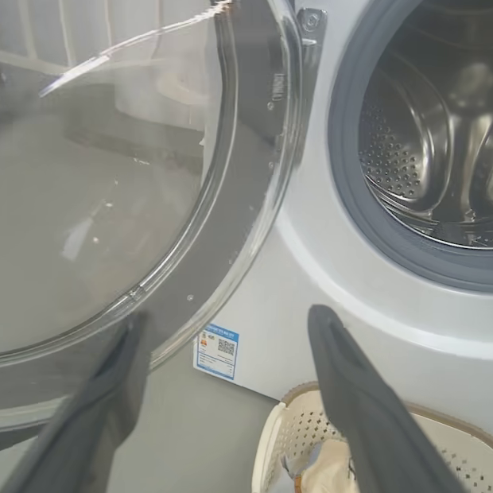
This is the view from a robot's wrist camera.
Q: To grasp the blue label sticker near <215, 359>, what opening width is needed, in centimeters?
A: 6.3 centimeters
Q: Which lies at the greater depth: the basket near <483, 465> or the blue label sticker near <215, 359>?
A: the blue label sticker
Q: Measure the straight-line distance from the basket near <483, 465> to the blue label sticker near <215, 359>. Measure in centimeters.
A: 35.0 centimeters
